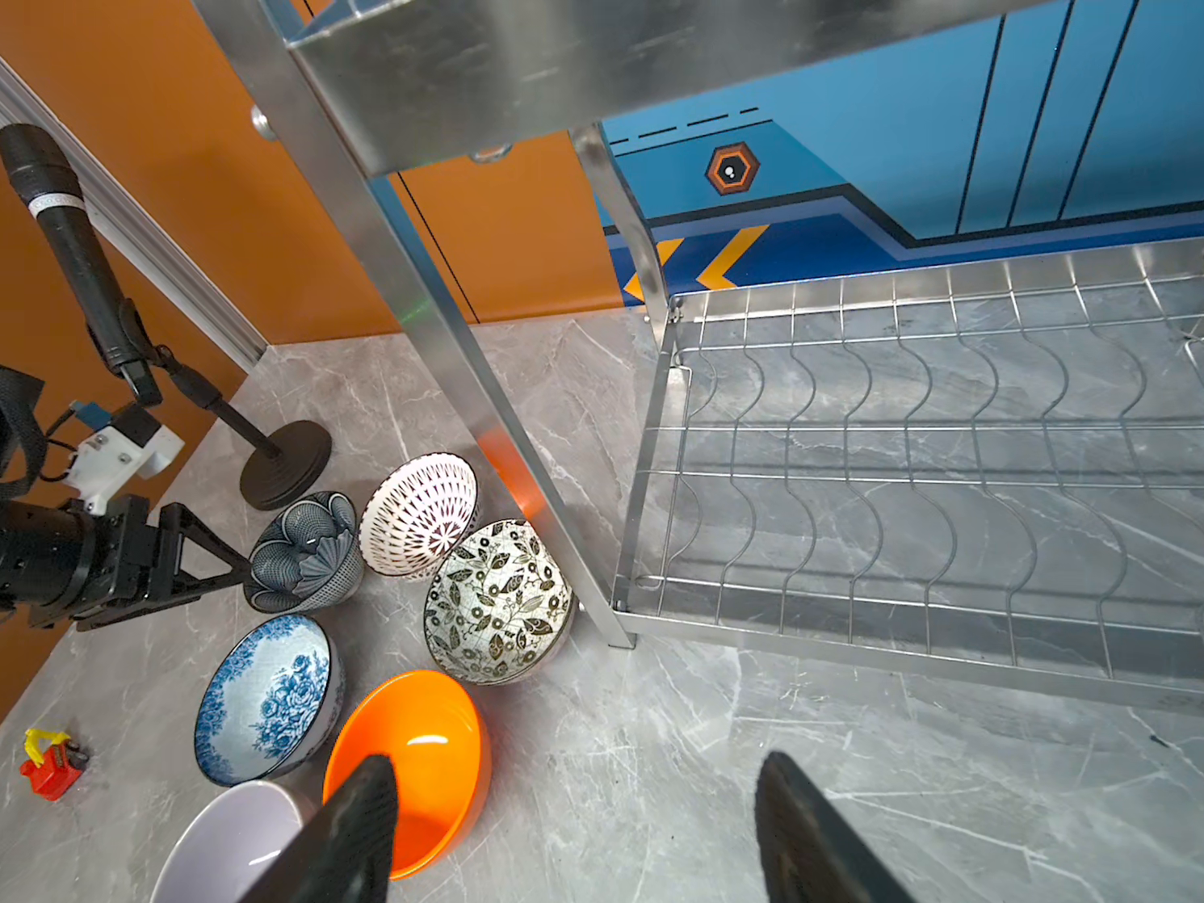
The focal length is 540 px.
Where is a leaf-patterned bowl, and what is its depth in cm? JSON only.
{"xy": [498, 614], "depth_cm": 43.0}
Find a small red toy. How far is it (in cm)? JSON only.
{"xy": [52, 769], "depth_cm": 48.2}
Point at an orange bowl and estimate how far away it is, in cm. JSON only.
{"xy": [417, 721], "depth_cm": 38.1}
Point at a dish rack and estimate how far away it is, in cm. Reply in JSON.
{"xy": [1021, 472], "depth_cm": 37.2}
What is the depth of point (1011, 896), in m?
0.266
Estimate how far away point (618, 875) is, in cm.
32.1
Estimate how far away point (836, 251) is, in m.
0.531
